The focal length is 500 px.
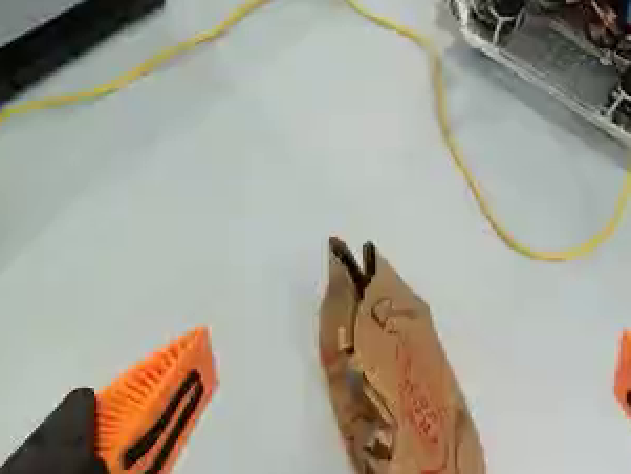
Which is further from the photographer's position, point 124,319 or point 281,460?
point 124,319

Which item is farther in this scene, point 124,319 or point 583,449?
point 124,319

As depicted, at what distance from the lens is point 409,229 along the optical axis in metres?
0.889

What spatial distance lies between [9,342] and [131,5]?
678mm

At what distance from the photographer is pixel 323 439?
779 mm

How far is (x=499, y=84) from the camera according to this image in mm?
981

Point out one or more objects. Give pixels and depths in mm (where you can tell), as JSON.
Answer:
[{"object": "yellow cable", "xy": [458, 147]}, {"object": "bag", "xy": [407, 426], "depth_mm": 512}]

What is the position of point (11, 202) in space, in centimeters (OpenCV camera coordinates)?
(-51.8, -5.9, 98.9)

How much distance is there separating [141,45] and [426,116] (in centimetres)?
59.7

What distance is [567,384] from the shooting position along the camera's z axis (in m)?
0.759

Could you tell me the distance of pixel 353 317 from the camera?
0.513m

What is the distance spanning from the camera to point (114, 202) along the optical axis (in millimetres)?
968

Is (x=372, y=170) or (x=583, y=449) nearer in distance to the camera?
(x=583, y=449)

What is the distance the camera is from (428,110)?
978mm

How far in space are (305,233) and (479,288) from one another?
321 millimetres

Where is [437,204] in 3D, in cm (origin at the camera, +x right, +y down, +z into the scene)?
(22.4, -5.9, 90.0)

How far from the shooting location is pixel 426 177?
3.029 feet

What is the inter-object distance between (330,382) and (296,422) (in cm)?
8.0
